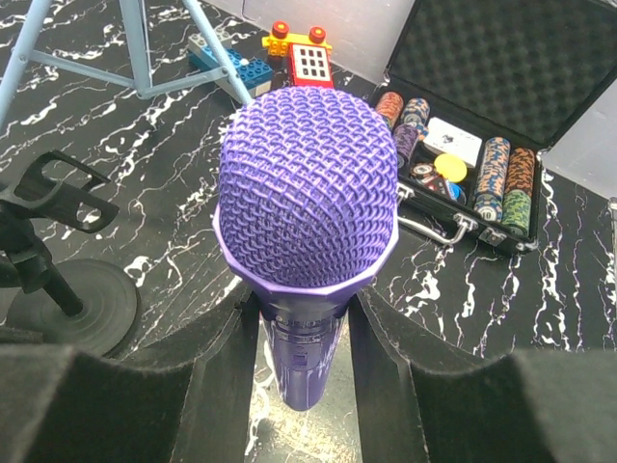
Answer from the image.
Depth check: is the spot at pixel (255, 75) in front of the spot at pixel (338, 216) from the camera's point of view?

Nope.

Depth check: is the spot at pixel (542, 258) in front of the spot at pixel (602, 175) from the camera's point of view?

Yep.

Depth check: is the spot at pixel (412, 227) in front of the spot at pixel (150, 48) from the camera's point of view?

Yep.

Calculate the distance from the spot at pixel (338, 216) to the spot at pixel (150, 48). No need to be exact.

Around 666 mm.

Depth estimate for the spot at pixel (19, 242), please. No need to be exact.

Around 237 mm.

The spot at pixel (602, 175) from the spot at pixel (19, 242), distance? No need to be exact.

Around 806 mm.

